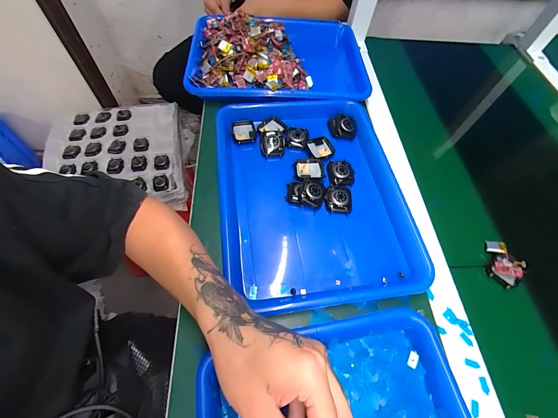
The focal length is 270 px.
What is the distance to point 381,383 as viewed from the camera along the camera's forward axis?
0.278 m

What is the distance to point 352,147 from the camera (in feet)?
1.443

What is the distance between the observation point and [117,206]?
302 mm

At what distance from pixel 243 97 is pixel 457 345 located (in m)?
0.457

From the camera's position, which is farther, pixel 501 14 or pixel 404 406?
pixel 501 14

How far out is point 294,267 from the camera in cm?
33.8

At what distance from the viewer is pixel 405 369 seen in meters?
0.287

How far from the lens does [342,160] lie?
1.382 ft

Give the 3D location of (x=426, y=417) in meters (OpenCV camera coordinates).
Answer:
(0.146, 0.208, 0.266)

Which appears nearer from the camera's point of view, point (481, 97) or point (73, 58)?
point (481, 97)

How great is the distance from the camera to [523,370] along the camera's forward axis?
1.039ft

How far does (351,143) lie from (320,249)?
0.196 meters

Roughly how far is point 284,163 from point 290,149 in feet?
0.102

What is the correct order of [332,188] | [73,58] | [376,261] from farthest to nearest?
[73,58] > [332,188] > [376,261]

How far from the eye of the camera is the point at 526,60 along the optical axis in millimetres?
641

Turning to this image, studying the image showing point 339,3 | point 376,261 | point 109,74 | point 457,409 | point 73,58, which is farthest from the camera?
point 109,74

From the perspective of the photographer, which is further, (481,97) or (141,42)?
(141,42)

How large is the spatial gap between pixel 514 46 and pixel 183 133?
906 mm

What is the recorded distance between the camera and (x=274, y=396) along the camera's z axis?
0.609 feet

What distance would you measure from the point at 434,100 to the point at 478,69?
12.2cm

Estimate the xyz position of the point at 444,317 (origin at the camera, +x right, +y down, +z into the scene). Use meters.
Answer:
(0.199, 0.131, 0.321)

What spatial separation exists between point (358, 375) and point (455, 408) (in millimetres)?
94

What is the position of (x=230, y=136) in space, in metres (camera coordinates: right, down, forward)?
(-0.079, -0.117, 0.430)
